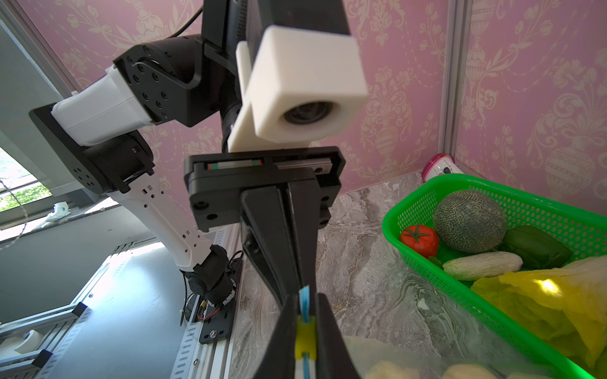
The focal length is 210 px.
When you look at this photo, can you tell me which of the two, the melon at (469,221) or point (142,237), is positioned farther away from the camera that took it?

Farther: point (142,237)

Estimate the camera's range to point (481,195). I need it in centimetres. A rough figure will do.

41 cm, roughly.

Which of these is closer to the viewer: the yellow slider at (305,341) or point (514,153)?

Going with the yellow slider at (305,341).

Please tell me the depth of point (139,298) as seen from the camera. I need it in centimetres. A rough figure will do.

About 62 cm from the camera.

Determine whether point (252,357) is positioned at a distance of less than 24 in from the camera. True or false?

true

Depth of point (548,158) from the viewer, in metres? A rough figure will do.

It's roughly 0.45 m from the lens.

